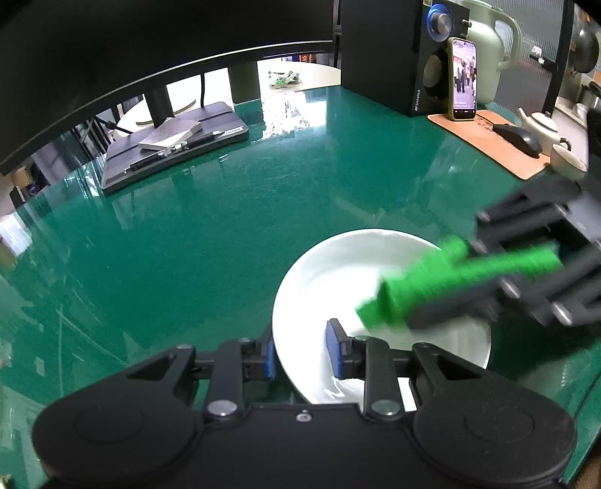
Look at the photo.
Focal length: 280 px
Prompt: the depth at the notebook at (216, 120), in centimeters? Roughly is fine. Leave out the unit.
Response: 38

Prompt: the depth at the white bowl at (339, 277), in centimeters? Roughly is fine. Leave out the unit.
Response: 16

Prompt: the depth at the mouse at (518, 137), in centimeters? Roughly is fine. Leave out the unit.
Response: 35

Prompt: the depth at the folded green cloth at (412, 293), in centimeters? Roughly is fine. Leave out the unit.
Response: 11

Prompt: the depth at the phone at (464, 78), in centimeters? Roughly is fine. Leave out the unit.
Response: 35

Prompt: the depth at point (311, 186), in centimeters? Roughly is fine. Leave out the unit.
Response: 28

